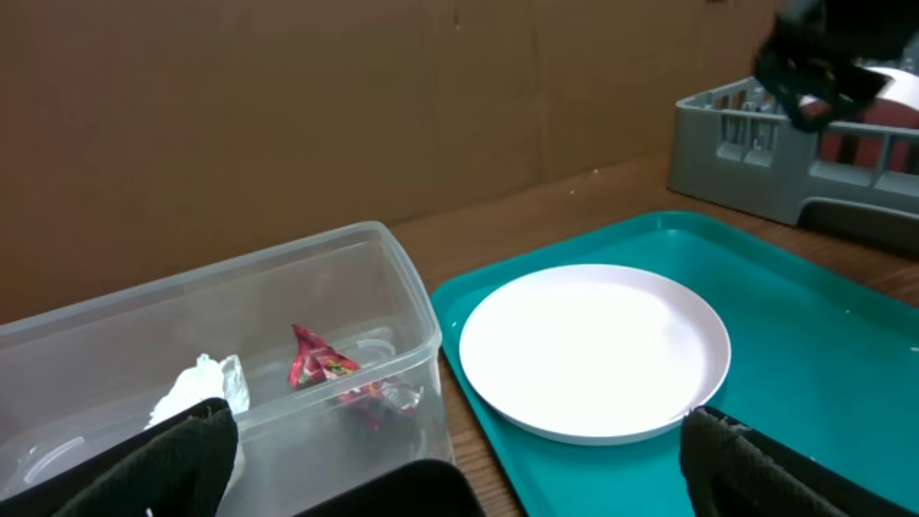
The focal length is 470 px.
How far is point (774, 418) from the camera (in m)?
0.274
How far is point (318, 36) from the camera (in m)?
0.505
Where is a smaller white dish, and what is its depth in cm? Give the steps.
Location: (595, 343)
Endpoints: (460, 354), (730, 354)
Size in pixels = 730 - 460 = 270 px
Physical size: about 18.1 cm
Distance from the camera = focal length * physical size / size in pixels = 470 * 18.1 / 270 = 31.5 cm
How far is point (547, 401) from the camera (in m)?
0.311
